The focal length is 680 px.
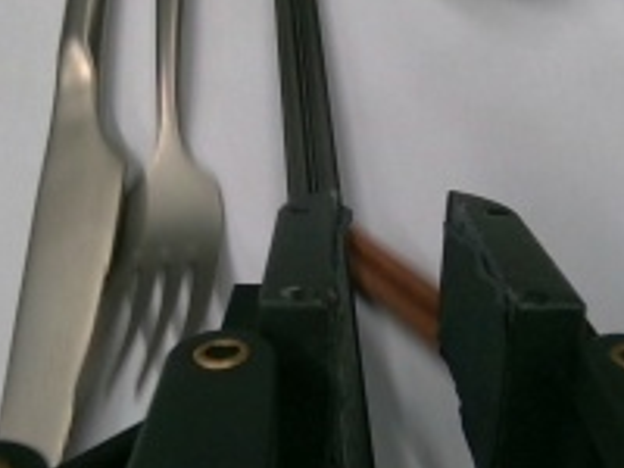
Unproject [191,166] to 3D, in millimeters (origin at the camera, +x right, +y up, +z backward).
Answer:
(-27, 15, -154)

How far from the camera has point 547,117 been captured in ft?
0.50

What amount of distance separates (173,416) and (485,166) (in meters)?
0.11

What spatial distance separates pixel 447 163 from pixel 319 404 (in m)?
0.09

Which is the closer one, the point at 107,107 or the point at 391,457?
the point at 391,457

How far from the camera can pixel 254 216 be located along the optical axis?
14.9cm

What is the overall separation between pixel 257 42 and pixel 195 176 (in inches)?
1.58

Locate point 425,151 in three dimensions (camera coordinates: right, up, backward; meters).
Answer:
(0.026, 0.019, -0.152)

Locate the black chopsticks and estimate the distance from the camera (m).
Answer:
(291, 26), 0.167 m

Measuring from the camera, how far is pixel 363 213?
14.7 cm

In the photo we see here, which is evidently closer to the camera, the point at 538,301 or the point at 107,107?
the point at 538,301

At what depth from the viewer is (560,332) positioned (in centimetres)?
6.7

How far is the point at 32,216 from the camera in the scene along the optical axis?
5.89 inches

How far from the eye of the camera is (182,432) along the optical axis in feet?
0.19

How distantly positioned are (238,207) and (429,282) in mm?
44

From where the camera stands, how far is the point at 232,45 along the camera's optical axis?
168 mm

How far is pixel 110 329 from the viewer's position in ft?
0.45

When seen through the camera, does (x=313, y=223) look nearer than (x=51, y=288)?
Yes
